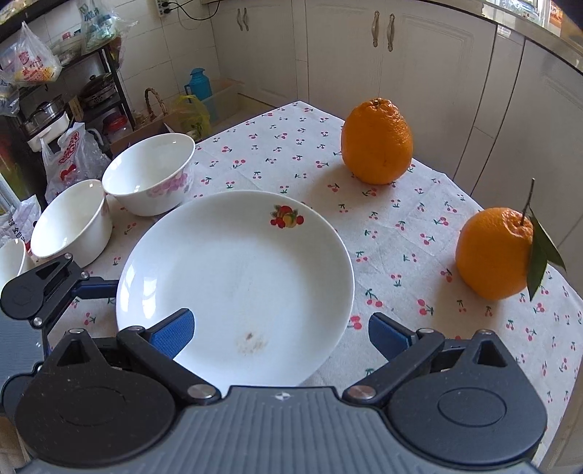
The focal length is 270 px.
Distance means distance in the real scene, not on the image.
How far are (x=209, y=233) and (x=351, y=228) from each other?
13.3cm

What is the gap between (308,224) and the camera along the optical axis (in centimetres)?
22.5

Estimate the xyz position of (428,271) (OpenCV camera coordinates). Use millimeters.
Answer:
(130, 19, 218)

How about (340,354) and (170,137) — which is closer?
(340,354)

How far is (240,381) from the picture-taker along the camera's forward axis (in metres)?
0.172

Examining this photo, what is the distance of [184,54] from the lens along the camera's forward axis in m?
1.283

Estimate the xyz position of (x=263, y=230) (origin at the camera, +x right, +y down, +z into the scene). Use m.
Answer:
(-0.018, -0.018, 0.245)

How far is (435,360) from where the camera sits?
77 millimetres

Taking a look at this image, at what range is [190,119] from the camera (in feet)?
3.716

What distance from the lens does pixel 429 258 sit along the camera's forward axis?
0.741 feet

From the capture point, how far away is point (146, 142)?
28.2cm

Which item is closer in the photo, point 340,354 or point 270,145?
point 340,354

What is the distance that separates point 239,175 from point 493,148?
79.0 centimetres

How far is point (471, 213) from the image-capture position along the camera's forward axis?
253 mm

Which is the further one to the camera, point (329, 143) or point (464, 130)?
point (464, 130)

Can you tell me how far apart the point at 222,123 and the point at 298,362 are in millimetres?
1633

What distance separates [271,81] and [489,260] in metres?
1.426
